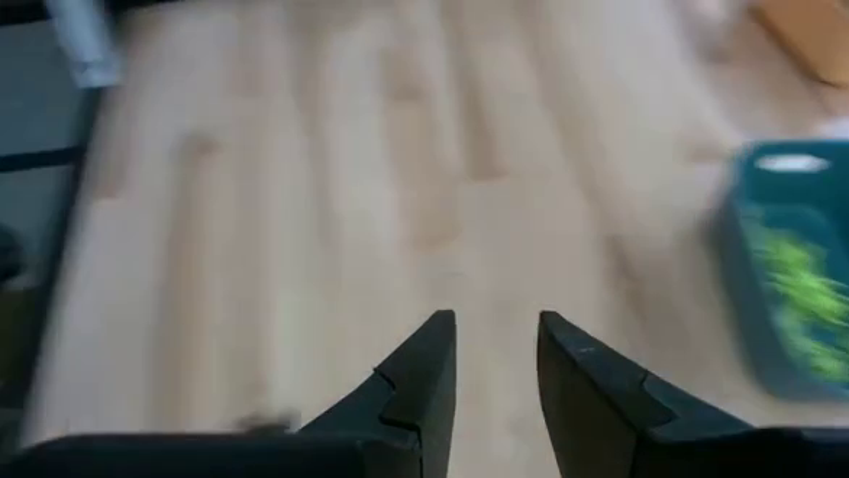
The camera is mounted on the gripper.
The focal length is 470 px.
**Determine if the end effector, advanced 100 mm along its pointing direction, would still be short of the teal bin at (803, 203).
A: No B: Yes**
B: Yes

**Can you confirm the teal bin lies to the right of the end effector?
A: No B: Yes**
B: Yes

